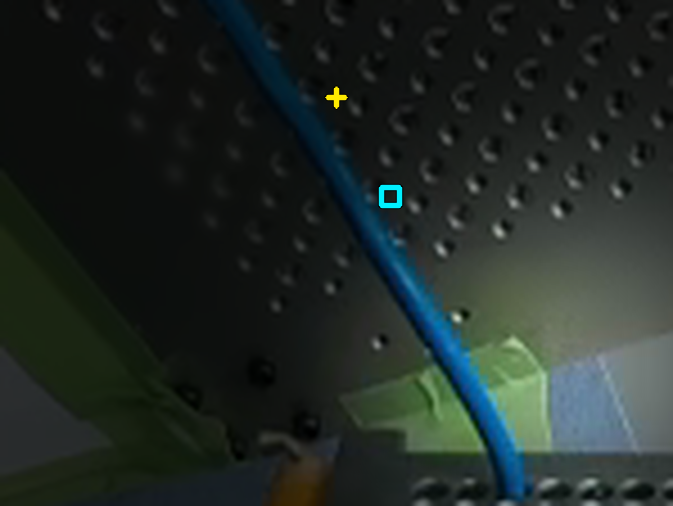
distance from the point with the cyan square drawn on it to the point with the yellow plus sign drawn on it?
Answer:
About 39 millimeters
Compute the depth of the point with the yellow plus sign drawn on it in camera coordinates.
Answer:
About 400 millimeters
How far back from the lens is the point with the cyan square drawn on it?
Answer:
About 423 millimeters
